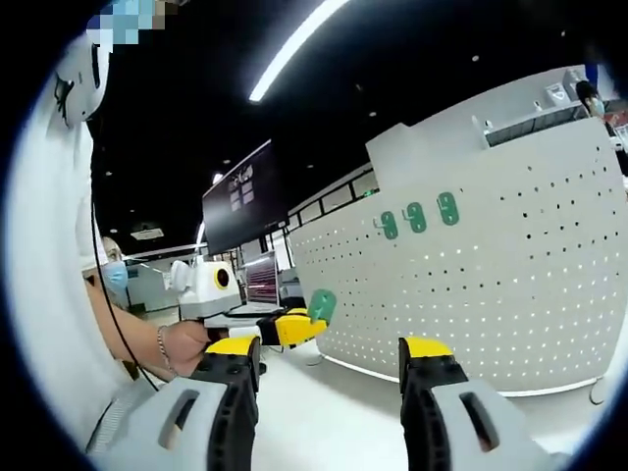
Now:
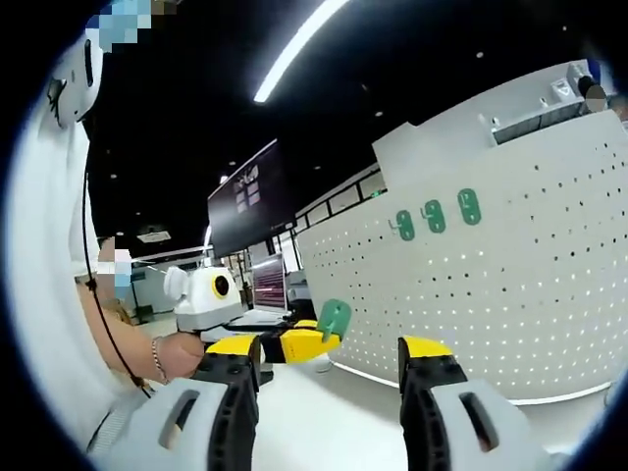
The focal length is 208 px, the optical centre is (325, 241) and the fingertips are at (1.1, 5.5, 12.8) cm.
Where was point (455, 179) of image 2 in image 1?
[444, 180]
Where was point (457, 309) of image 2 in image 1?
[439, 304]
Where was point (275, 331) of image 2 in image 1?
[270, 316]
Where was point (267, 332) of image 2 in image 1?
[264, 317]
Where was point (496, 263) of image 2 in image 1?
[479, 260]
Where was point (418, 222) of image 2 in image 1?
[401, 222]
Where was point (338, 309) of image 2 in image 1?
[325, 298]
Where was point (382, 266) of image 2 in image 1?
[368, 263]
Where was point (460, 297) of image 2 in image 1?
[442, 292]
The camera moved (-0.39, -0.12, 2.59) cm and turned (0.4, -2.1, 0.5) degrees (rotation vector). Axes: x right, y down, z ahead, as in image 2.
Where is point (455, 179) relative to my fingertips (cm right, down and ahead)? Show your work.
Same point in image 1: (444, 180)
Lens distortion: too large to triangulate
Depth by eye ≈ 21.7 cm
Right of the camera ≈ 16.4 cm
Down from the camera ≈ -7.9 cm
From the fingertips = (right, down, depth) - fingertips = (16.4, -7.9, 21.7) - (1.1, 5.5, 12.8) = (15.3, -13.4, 8.9) cm
Would closing now pinch that exact spot? no
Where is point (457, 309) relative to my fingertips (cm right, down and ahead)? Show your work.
Same point in image 1: (439, 304)
Lens distortion: too large to triangulate
Depth by eye ≈ 23.5 cm
Right of the camera ≈ 18.3 cm
Down from the camera ≈ 9.5 cm
From the fingertips = (right, down, depth) - fingertips = (18.3, 9.5, 23.5) - (1.1, 5.5, 12.8) = (17.2, 4.0, 10.7) cm
Would closing now pinch that exact spot? no
